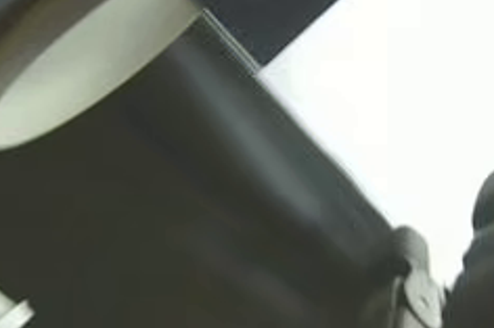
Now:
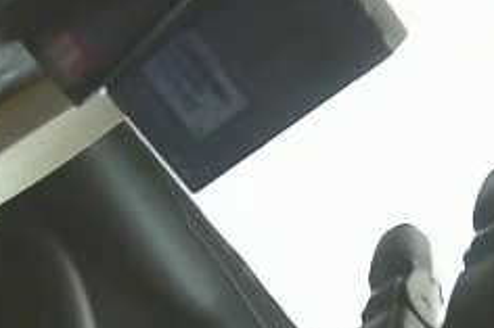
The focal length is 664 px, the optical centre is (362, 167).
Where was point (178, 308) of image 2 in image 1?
[280, 218]
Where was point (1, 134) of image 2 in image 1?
[51, 21]
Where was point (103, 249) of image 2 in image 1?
[202, 160]
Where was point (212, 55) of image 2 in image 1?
out of view
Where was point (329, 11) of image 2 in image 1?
out of view
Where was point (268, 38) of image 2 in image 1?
out of view
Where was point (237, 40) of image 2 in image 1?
out of view
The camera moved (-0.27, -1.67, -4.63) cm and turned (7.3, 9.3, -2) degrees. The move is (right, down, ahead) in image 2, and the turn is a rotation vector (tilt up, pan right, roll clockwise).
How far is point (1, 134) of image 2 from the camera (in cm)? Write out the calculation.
Match in image 1: (51, 21)
Lens distortion: too large to triangulate
Depth by eye ≈ 28.9 cm
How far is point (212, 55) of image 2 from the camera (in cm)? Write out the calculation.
Match in image 1: out of view, so can't triangulate
Depth by eye ≈ 22.9 cm
